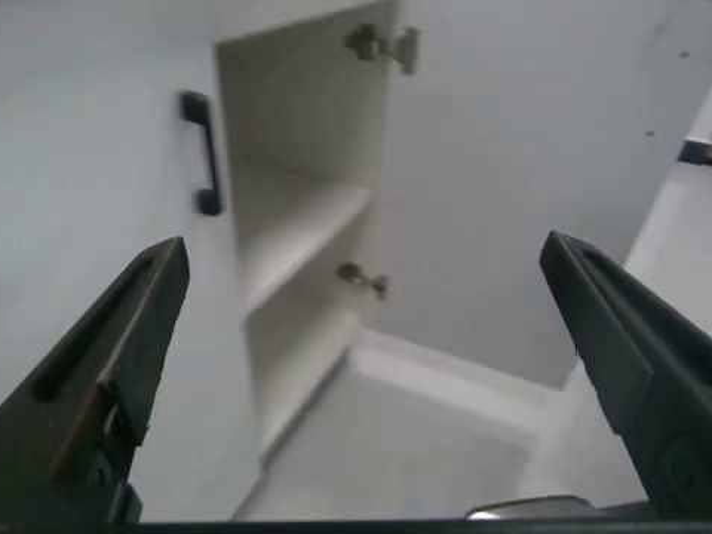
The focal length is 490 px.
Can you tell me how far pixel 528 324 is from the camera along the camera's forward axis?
844 millimetres

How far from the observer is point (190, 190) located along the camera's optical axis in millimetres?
403

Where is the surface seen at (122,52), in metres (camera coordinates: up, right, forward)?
(0.137, -0.149, 0.301)

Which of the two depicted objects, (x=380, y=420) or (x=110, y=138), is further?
(x=380, y=420)

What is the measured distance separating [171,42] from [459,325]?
69.0 centimetres

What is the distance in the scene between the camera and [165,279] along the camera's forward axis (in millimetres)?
107

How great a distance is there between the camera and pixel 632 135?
2.097 feet

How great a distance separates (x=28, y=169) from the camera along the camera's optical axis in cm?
26.9

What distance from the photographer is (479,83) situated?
0.662 metres

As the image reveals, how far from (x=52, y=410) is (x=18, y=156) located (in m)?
0.252

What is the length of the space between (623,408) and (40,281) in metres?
0.325

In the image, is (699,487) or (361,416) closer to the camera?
(699,487)

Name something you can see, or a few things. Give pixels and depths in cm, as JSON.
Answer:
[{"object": "open cabinet", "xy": [303, 223], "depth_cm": 76.7}]

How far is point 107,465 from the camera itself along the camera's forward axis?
78 mm

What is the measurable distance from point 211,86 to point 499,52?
41.9 centimetres

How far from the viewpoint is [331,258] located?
35.49 inches

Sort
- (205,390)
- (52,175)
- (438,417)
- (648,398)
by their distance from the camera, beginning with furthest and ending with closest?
(438,417), (205,390), (52,175), (648,398)

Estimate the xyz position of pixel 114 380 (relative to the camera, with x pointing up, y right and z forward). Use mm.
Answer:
(-19, -41, 80)
